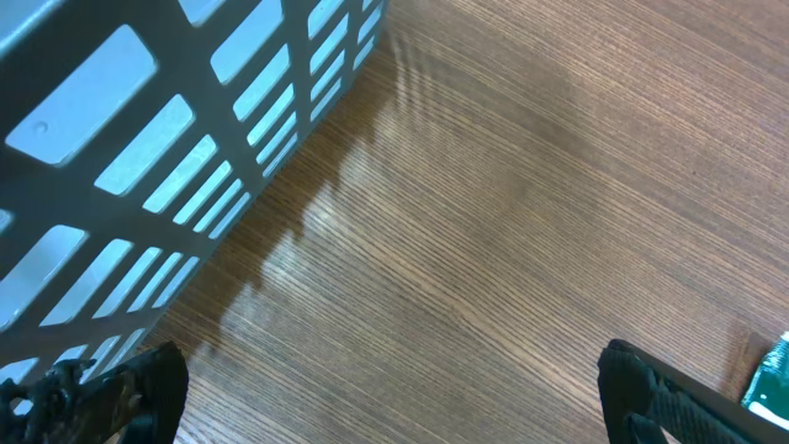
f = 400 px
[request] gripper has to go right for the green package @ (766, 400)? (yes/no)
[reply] Yes
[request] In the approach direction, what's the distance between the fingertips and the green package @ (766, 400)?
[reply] 0.094 m
